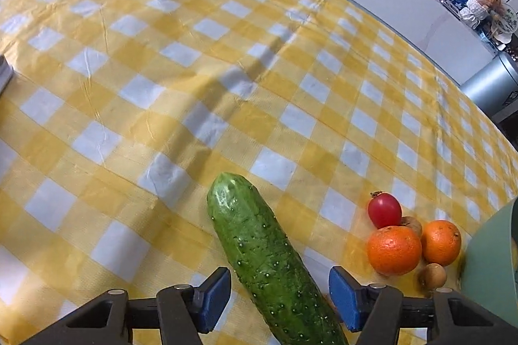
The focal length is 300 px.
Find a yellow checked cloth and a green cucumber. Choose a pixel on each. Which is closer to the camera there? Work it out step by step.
Yellow checked cloth: at (171, 59), depth ≈ 23.2 cm
Green cucumber: at (268, 266), depth ≈ 16.6 cm
Depths: 16.6 < 23.2
Closer: green cucumber
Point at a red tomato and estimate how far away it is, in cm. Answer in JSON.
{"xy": [383, 209], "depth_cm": 23.9}
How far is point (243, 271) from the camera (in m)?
0.17
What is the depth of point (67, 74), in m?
0.19
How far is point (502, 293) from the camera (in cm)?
20.0
